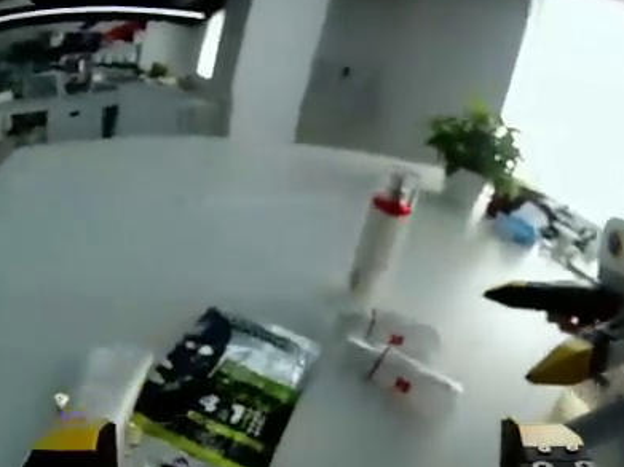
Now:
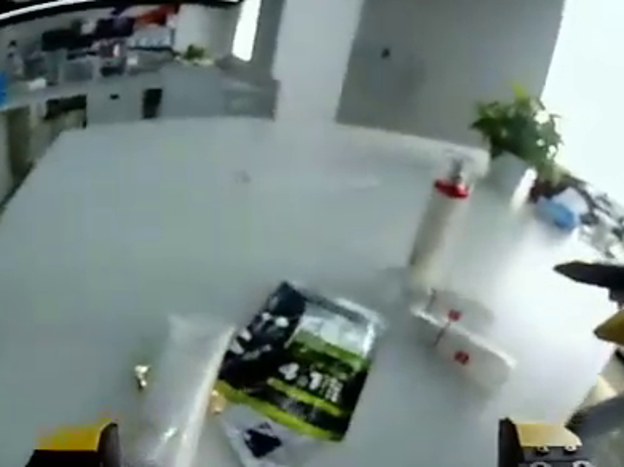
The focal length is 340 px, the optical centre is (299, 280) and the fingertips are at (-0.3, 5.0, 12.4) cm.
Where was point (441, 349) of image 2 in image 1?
[379, 377]
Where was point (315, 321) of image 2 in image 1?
[241, 350]
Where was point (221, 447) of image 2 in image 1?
out of view
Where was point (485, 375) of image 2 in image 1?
[429, 403]
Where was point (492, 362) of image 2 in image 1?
[436, 389]
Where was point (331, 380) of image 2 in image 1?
[254, 412]
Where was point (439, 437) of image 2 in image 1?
out of view
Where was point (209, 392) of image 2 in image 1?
[126, 424]
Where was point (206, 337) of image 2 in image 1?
[126, 367]
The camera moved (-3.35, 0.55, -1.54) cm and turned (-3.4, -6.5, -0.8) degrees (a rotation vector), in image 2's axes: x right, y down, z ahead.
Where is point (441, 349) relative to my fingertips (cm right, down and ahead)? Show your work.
In image 1: (379, 377)
Lens distortion: too large to triangulate
Depth ≈ 30.4 cm
Right of the camera ≈ 13.8 cm
Down from the camera ≈ 6.7 cm
From the fingertips = (right, down, depth) - fingertips = (13.8, 6.7, 30.4) - (-0.3, 5.0, 12.4) = (14.1, 1.7, 18.0) cm
Between the fingers? no
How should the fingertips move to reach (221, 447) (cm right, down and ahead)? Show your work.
In image 1: out of view, so can't triangulate
Depth ≈ 20.8 cm
Right of the camera ≈ -5.4 cm
Down from the camera ≈ 11.4 cm
From the fingertips = (right, down, depth) - fingertips = (-5.4, 11.4, 20.8) - (-0.3, 5.0, 12.4) = (-5.1, 6.4, 8.4) cm
Between the fingers? no
